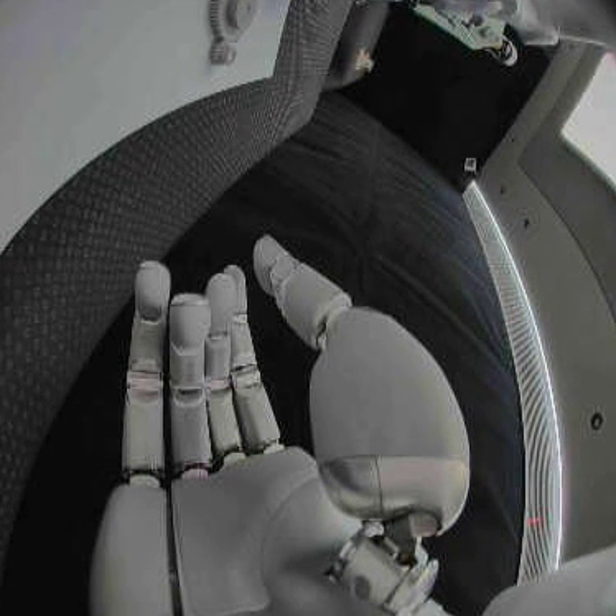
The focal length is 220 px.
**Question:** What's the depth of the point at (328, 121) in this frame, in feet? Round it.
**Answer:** about 5ft

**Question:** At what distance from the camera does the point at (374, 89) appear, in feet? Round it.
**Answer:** about 6ft

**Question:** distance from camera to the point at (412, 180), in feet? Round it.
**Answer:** about 5ft

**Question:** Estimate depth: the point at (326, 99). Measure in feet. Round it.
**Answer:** about 6ft

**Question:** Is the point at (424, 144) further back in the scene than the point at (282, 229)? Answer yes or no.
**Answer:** yes

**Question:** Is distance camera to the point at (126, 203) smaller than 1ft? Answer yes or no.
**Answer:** yes

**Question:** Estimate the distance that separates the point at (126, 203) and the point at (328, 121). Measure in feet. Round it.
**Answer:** about 6ft

